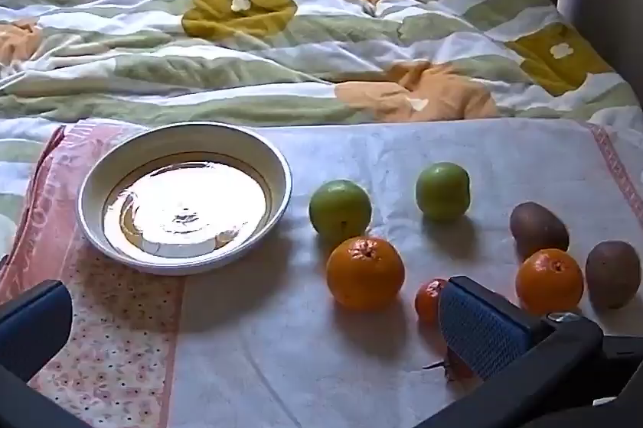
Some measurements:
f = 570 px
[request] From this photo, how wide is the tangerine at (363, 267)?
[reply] 0.060 m.
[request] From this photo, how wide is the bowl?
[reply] 0.197 m.
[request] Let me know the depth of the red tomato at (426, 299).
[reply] 0.414 m.
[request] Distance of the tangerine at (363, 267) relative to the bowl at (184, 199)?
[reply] 0.200 m.
